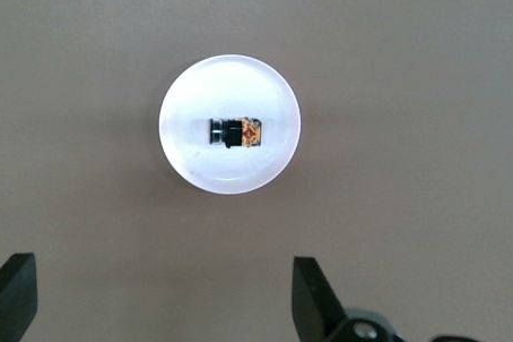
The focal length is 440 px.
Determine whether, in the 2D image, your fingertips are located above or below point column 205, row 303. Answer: Above
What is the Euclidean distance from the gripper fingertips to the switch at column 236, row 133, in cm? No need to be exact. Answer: About 40 centimeters
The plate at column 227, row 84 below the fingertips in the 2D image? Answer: No
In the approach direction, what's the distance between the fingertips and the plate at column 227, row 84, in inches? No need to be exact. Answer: About 17 inches
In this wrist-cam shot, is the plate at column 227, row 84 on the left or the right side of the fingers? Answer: Right
